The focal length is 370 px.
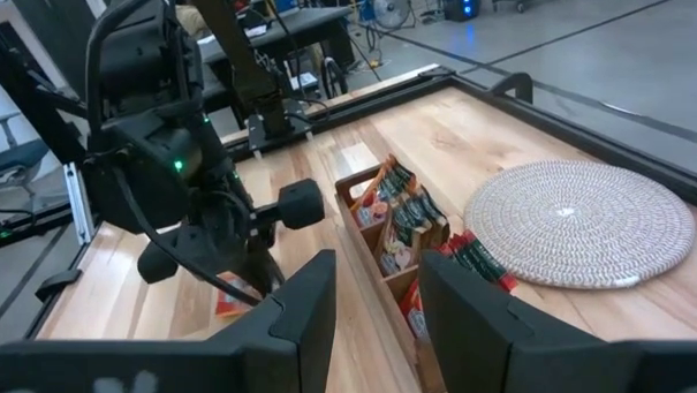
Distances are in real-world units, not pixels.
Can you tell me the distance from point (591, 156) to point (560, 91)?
2.521 m

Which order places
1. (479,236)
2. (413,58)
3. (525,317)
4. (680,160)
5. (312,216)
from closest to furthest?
(525,317), (312,216), (479,236), (680,160), (413,58)

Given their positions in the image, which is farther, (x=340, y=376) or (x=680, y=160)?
(x=680, y=160)

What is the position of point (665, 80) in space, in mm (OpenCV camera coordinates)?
(1984, -729, 2355)

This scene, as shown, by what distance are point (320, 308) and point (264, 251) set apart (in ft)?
1.028

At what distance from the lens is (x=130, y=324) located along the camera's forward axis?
423 millimetres

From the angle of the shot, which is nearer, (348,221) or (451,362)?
(451,362)

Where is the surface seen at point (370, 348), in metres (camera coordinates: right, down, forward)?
(0.019, 0.131, 0.320)

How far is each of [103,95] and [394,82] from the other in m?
0.644

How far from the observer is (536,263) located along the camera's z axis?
340mm

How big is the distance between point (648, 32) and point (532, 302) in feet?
12.464

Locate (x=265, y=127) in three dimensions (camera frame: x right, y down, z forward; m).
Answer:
(-0.165, -0.137, 0.738)

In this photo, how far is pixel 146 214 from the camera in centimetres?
25.4

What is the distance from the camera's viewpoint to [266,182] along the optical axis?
0.629 meters

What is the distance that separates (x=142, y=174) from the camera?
24.3 centimetres

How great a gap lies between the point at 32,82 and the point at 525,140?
763 mm

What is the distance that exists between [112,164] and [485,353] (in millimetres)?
249

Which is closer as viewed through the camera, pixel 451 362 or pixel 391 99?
pixel 451 362

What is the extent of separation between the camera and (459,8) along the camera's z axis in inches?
181.74

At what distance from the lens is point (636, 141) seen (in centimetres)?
192.5

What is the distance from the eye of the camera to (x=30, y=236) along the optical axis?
698 mm

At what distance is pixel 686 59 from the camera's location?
98.30 inches

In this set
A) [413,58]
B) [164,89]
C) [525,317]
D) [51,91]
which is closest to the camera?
[525,317]
